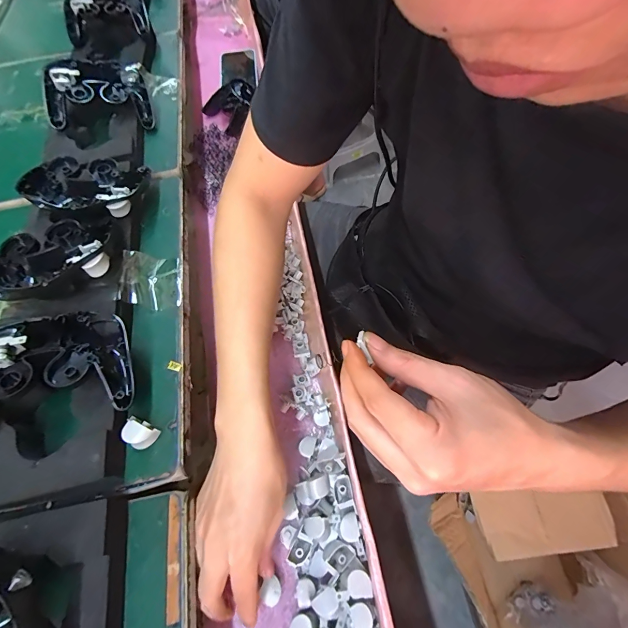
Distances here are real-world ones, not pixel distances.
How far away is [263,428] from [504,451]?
18.9 cm

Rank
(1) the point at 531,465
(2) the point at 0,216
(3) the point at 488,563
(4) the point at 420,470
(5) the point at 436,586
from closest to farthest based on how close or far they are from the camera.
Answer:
(4) the point at 420,470 < (1) the point at 531,465 < (2) the point at 0,216 < (3) the point at 488,563 < (5) the point at 436,586

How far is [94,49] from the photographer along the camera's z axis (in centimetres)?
63.0

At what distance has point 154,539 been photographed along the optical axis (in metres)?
0.288

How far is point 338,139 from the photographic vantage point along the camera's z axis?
1.011ft

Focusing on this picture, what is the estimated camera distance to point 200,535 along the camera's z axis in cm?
29.2

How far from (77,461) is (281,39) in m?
0.372

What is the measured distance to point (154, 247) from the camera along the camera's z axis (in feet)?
1.419

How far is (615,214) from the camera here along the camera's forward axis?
0.166 m

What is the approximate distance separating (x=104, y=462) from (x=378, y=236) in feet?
1.271

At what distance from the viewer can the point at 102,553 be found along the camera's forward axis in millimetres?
259

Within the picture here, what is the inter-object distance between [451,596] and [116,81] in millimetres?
1258

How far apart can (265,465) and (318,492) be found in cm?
8.6

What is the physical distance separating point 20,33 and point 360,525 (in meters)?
1.212

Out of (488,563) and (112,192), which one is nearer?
(112,192)

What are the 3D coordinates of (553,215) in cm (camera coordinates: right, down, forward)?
(13.1, -5.4, 18.9)

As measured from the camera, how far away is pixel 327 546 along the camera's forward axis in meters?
0.341

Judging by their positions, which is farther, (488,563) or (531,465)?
(488,563)

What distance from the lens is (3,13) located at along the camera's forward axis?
821mm

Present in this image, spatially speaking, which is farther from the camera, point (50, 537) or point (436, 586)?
point (436, 586)

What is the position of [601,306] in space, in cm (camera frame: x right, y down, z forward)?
(16.2, -0.4, 19.4)

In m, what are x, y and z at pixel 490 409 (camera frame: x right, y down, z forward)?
(0.106, 0.058, 0.208)

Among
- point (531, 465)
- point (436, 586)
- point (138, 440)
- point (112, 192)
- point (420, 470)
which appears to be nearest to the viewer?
point (420, 470)
